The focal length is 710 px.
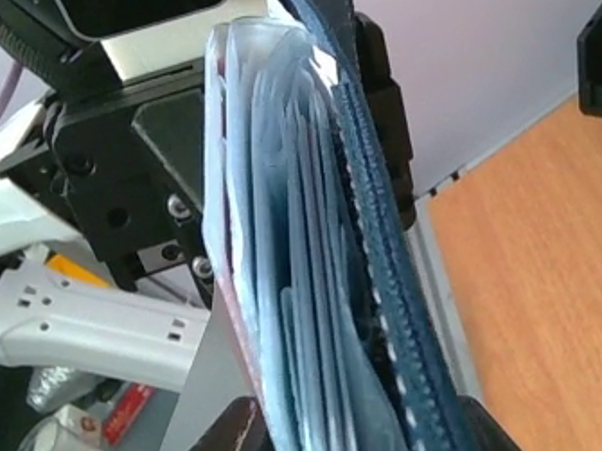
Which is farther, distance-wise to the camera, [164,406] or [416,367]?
[164,406]

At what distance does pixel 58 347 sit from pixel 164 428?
0.382 metres

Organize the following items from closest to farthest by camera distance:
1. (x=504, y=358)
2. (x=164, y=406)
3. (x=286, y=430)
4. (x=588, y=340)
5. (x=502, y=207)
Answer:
(x=286, y=430) → (x=588, y=340) → (x=504, y=358) → (x=502, y=207) → (x=164, y=406)

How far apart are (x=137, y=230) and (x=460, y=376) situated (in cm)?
41.3

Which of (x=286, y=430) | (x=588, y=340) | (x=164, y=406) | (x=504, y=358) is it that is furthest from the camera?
(x=164, y=406)

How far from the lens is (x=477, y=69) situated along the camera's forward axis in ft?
2.343

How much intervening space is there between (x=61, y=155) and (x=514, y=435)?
0.415m

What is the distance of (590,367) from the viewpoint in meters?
0.489

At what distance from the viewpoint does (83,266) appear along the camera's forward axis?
50.4cm

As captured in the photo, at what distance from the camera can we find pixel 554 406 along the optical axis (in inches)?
19.43

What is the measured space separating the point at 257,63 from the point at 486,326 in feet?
1.699

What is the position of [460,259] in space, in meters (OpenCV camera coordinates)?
(0.148, 0.031, 0.644)

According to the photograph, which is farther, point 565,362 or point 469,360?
point 469,360

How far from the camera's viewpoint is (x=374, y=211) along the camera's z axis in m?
0.088

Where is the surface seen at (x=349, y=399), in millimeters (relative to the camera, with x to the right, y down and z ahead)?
(5, 18, 75)

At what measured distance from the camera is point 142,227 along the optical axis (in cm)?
21.6

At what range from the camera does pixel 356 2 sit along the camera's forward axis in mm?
664

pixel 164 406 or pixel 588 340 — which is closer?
pixel 588 340

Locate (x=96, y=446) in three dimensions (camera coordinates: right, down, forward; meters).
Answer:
(-0.245, 0.265, 0.884)

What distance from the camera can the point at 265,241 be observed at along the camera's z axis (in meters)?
0.084

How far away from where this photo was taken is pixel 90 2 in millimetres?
170

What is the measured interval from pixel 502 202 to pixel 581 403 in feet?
0.723

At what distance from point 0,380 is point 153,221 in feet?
12.640
